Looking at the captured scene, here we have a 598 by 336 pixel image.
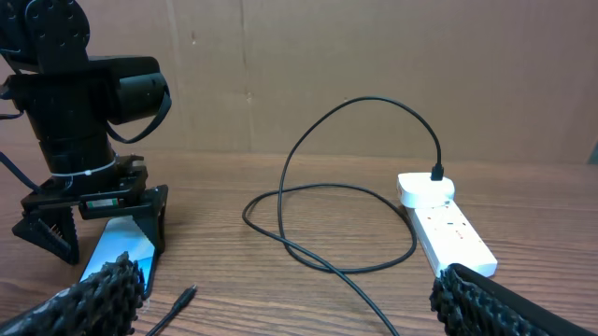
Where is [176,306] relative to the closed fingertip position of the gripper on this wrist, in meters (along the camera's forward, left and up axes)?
(0.197, 0.116, -0.101)

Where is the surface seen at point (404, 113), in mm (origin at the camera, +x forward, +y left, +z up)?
(580, -207, 102)

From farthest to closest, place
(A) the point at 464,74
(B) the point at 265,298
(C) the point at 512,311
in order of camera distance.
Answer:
1. (A) the point at 464,74
2. (B) the point at 265,298
3. (C) the point at 512,311

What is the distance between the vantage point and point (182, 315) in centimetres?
29.3

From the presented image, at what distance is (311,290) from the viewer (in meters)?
0.316

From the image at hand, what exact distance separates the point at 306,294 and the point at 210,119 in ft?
1.441

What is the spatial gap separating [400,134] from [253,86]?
30.4 cm

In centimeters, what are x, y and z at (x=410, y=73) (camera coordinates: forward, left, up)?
(54.8, -20.7, 17.0)

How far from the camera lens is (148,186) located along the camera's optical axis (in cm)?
52.4

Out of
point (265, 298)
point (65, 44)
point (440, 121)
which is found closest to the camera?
point (65, 44)

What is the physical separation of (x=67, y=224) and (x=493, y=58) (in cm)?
67.4

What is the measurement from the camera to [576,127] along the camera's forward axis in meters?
0.550

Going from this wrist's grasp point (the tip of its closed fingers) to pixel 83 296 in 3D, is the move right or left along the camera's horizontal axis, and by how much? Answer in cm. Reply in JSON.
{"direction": "left", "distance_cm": 4.9}

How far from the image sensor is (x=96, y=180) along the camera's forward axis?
0.304 meters

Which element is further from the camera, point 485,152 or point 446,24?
point 485,152

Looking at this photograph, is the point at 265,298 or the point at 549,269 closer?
the point at 265,298

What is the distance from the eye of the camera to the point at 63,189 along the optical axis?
0.974 feet

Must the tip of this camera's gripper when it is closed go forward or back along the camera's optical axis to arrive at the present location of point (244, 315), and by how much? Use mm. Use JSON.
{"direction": "forward", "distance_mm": 195}

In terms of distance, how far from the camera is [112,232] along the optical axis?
1.191ft

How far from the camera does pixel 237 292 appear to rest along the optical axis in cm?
31.6

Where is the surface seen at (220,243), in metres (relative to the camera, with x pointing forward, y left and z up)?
(0.387, 0.097, -0.098)

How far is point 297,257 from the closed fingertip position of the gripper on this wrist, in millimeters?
272

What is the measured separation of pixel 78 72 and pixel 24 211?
149mm

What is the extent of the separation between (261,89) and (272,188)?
0.208 m

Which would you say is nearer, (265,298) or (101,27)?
(265,298)

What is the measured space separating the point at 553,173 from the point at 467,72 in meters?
0.239

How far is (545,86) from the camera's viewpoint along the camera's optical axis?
0.527 m
